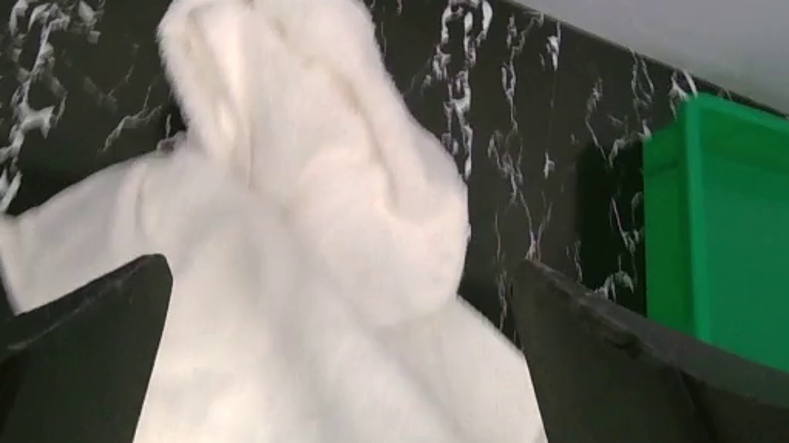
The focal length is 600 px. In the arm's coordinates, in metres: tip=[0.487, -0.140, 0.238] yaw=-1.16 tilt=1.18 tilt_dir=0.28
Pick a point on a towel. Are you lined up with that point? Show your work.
Towel: at (337, 417)
Spot straight below the gripper: (242, 327)
Error right in the picture ≈ 0.047 m
Error up in the picture ≈ -0.041 m
Picture right, in the arm's axes = (cos(yaw), sin(yaw)) = (cos(-1.16), sin(-1.16)) = (0.399, -0.917)
Picture up, in the arm's axes = (-sin(yaw), cos(yaw)) = (0.917, 0.399)
Move = error right * picture right + error up * picture up = 0.047 * (0.399, -0.917) + (-0.041) * (0.917, 0.399) = (-0.019, -0.059) m
Goal = tip + move = (0.487, -0.140) + (-0.019, -0.059) = (0.468, -0.199) m
Length of the move = sqrt((-0.019)^2 + (-0.059)^2) = 0.062 m
Lined up (within 0.02 m)? 0.062 >= 0.02, so no
